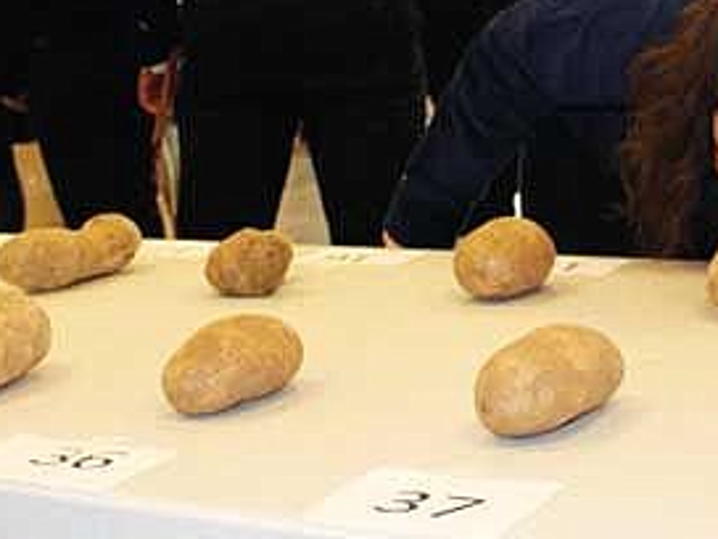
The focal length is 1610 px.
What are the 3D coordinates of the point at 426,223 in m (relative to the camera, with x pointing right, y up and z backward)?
(0.07, 0.05, -1.66)

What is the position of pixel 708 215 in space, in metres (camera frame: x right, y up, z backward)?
(0.30, 0.05, -1.38)

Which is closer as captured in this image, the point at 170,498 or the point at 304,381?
the point at 170,498

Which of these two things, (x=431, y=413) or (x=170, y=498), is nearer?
(x=170, y=498)

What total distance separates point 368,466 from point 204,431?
0.12 metres

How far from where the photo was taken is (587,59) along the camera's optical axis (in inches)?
61.8

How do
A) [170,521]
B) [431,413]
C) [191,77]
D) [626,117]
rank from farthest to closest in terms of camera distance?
[191,77] → [626,117] → [431,413] → [170,521]

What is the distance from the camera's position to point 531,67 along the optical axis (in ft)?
5.23

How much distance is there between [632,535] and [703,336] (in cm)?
39

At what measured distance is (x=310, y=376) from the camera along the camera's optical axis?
1013mm

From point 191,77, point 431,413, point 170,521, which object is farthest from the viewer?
point 191,77

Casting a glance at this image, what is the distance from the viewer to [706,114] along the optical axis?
1.30 metres

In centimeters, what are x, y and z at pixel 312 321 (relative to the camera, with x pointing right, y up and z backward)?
(-3, -4, -118)

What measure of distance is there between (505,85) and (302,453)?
0.83 m

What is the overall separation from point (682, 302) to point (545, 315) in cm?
11

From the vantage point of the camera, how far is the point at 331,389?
0.98 m

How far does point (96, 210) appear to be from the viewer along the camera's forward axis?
3.05 m

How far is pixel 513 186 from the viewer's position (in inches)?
106

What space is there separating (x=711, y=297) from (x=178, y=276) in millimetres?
488

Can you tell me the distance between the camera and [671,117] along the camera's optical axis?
4.40 feet

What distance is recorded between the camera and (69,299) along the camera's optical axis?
131 centimetres

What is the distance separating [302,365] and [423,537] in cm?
35
